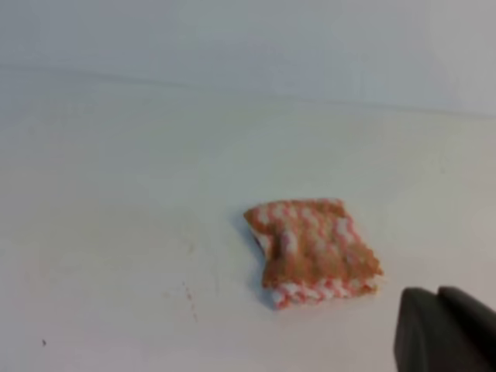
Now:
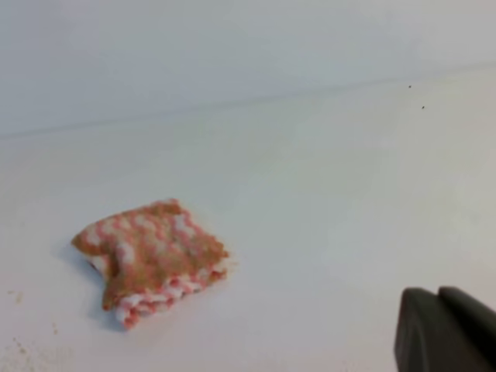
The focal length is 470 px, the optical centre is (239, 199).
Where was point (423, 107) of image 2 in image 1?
out of view
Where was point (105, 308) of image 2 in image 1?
[263, 285]
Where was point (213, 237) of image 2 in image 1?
[371, 251]
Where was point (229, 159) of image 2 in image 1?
[399, 170]
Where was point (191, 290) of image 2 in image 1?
[341, 295]
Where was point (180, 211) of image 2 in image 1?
[343, 215]
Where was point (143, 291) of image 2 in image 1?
[300, 283]
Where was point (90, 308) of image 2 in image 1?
[249, 280]
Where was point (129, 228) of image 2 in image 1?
[295, 217]
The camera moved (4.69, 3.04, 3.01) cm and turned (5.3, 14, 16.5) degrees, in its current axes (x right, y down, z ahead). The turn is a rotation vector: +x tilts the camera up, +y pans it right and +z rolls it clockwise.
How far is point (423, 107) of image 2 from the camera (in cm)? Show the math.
In image 1: out of view, so can't triangulate
Estimated depth ≈ 58.4 cm
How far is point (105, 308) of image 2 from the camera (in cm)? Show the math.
In image 1: (263, 285)
Lens distortion: small
With the camera's turn undone = (263, 285) rotated by (-5.3, -14, -16.5) degrees = (179, 338)
Shift in x = 179 − 105 = 74 px
Pixels from centre = 179 − 239 = -60 px
Depth = (focal length × move right − pixels from centre × move ahead) ÷ shift = (470 × 4.69 − (-60) × 3.01) ÷ 74 = (2204.3 − (-180.6)) ÷ 74 = 2384.9 ÷ 74 = 32.2 cm
